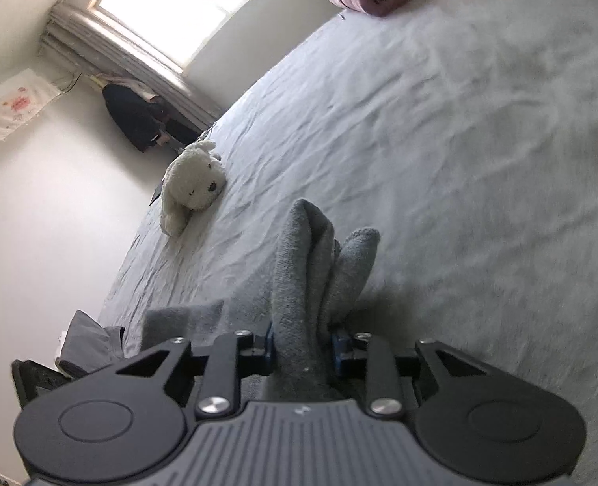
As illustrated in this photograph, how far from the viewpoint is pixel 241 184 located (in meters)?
0.51

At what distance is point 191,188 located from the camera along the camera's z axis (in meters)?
0.59

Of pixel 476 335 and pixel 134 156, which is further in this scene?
pixel 134 156

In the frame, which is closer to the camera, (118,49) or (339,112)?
(339,112)

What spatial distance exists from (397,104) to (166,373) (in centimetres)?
32.5

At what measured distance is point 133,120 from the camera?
6.678ft

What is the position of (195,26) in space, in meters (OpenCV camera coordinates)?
(-0.893, -1.874, 1.901)

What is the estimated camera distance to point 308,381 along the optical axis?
10.7 cm

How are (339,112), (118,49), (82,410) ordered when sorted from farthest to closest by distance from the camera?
(118,49)
(339,112)
(82,410)

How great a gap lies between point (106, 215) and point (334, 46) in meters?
1.94

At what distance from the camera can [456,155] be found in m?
0.19

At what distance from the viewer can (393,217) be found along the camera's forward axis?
211 millimetres

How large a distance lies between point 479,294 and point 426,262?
4.3 cm

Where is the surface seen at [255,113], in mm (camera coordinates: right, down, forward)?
(-129, -381, 800)

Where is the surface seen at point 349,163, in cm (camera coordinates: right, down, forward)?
(5.3, -8.3, 29.5)

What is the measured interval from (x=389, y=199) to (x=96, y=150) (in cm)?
250.6

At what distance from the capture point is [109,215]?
6.046 ft

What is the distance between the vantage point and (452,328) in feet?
0.44

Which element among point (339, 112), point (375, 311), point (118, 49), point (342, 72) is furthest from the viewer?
point (118, 49)

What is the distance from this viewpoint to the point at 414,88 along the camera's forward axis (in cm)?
27.9

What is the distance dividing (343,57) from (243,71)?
1.95 m

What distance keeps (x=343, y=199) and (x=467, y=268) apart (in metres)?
0.15

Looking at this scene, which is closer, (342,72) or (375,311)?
(375,311)
